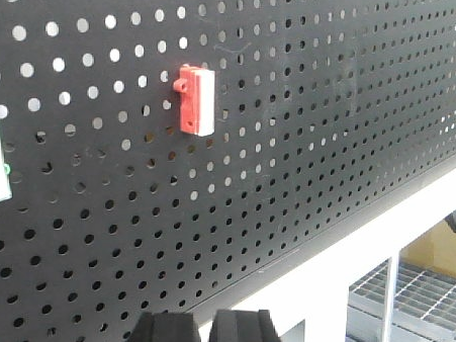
Input: To keep the red switch from colliding with the white beam, which sideways direction in the image should it not be moved, left or right?
Options: right | left
Output: right
Input: When the white beam is pulled away from the red switch, which side of the white beam goes last, left or right?
Options: right | left
Output: left
Input: After exchanging the positions of the white beam and the red switch, would the camera see the red switch as the nearer of the two?
Options: no | yes
Output: no
Input: With a gradient filter shading the lower part of the frame, which of the white beam or the red switch receives heavier shading?
Options: the red switch | the white beam
Output: the white beam
